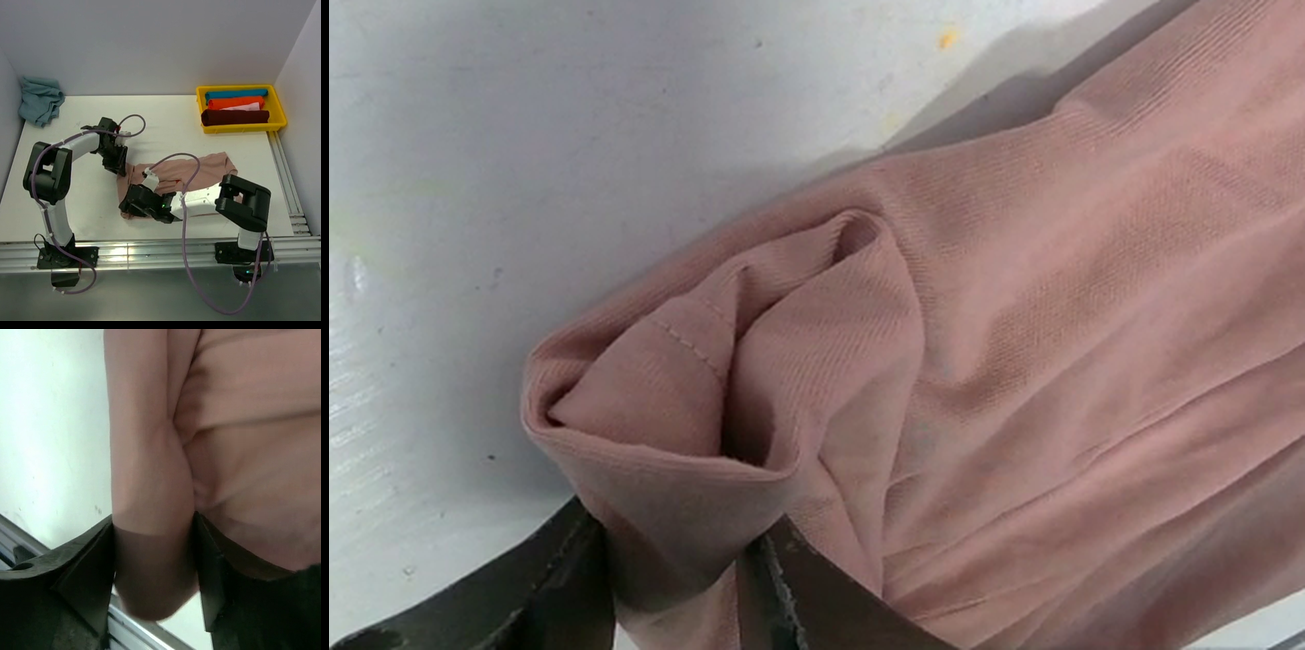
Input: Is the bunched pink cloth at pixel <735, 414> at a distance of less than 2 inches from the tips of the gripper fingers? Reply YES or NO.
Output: YES.
